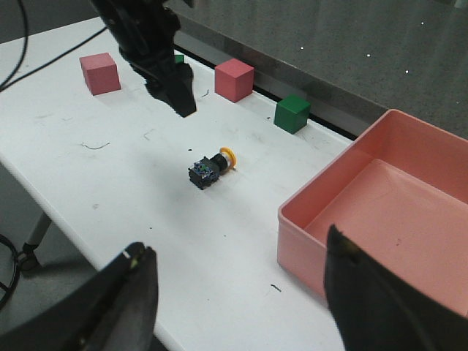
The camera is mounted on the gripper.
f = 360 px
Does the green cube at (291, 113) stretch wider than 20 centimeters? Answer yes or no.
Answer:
no
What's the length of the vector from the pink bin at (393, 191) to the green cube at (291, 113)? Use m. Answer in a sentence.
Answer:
The 3D distance between the pink bin at (393, 191) and the green cube at (291, 113) comes to 0.222 meters.
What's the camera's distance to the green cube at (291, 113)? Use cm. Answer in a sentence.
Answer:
Looking through the camera, the green cube at (291, 113) is about 67.0 centimeters away.
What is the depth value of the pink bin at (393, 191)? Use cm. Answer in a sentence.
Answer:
The distance from the camera to the pink bin at (393, 191) is 58.9 centimeters.
